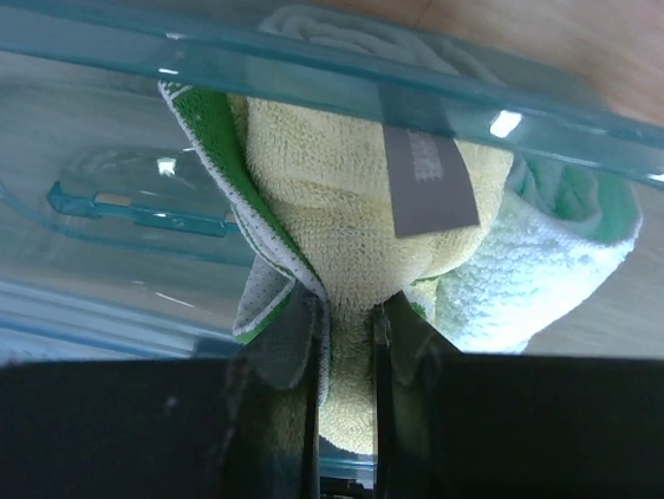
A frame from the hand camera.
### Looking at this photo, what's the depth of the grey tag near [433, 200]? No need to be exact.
The camera is 0.10 m from the grey tag near [433, 200].

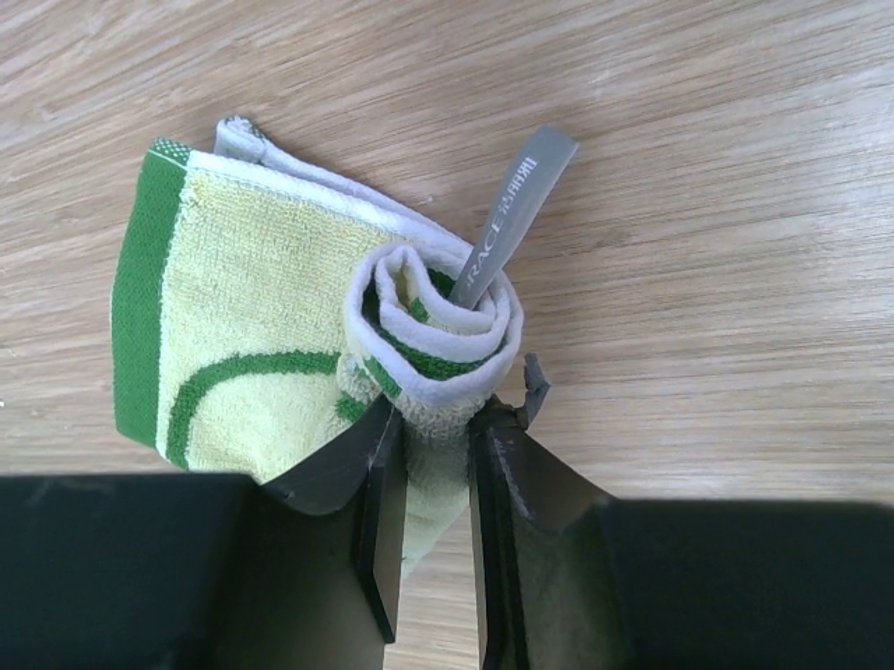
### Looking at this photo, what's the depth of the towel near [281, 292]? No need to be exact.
The camera is 0.16 m from the towel near [281, 292].

